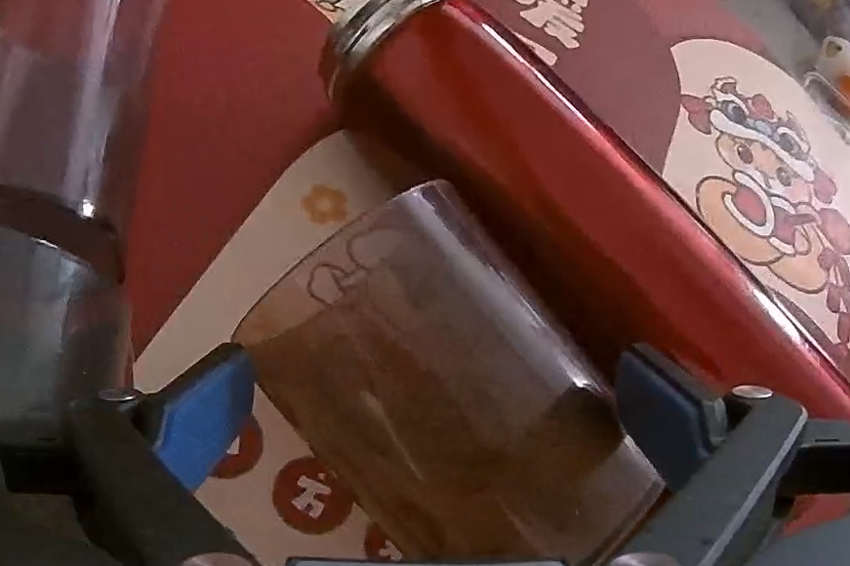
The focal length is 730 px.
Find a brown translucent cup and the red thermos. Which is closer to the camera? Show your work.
Brown translucent cup: at (431, 383), depth ~ 12.7 cm
Red thermos: at (568, 206), depth ~ 18.6 cm
Depths: 12.7 < 18.6
Closer: brown translucent cup
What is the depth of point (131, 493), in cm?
7.2
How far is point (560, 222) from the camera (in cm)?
18.6
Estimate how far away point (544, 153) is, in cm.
19.1
